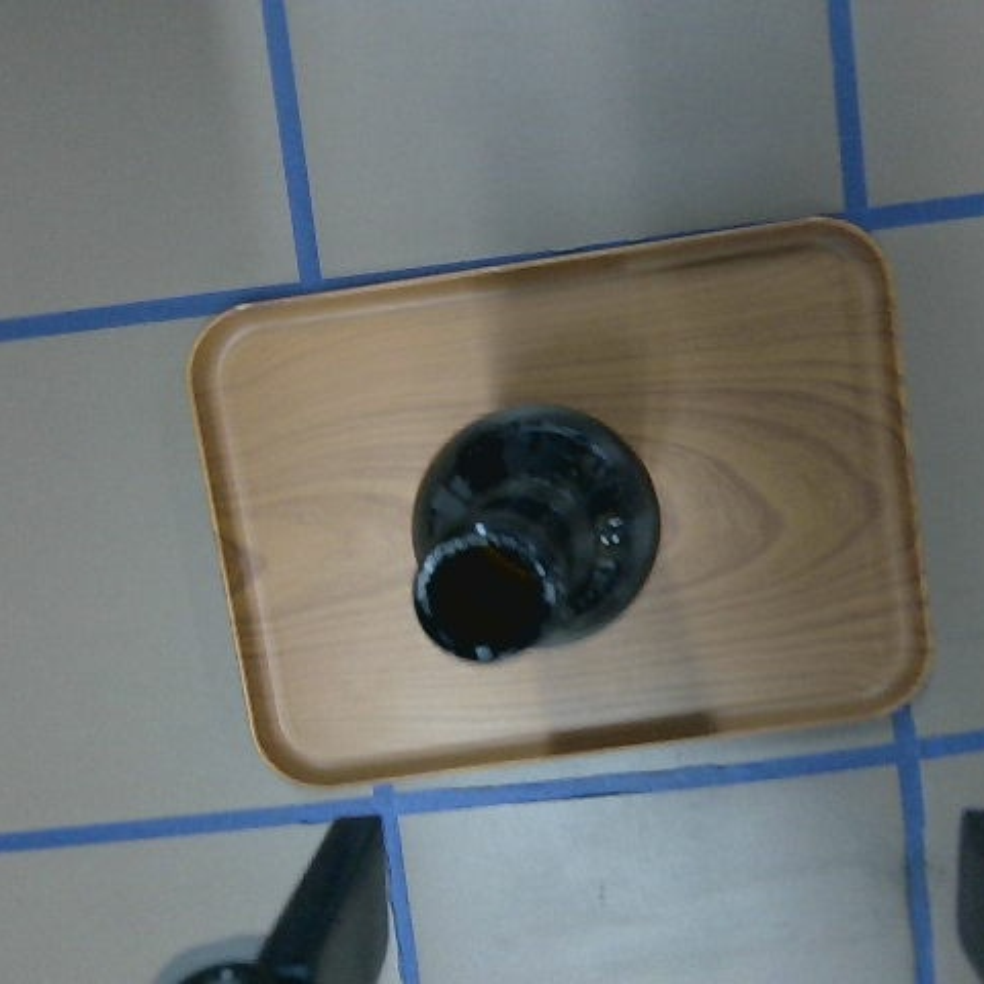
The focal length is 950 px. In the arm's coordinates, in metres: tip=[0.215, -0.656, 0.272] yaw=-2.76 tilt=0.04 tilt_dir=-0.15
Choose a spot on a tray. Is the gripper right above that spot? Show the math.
Tray: at (792, 411)
Going straight down, the gripper lands at: (638, 567)
Error right in the image: about 0.069 m
Error up in the image: about 0.072 m
Image right, in the arm's axes = (cos(yaw), sin(yaw)) = (cos(-2.76), sin(-2.76)) = (-0.928, -0.372)
Image up, in the arm's axes = (-sin(yaw), cos(yaw)) = (0.372, -0.928)
Move = error right * image right + error up * image up = 0.069 * (-0.928, -0.372) + 0.072 * (0.372, -0.928) = (-0.037, -0.092) m
Goal = tip + move = (0.215, -0.656) + (-0.037, -0.092) = (0.178, -0.748) m
Distance to move = sqrt((-0.037)^2 + (-0.092)^2) = 0.099 m
Lined up (within 0.02 m)? 0.099 >= 0.02, so no
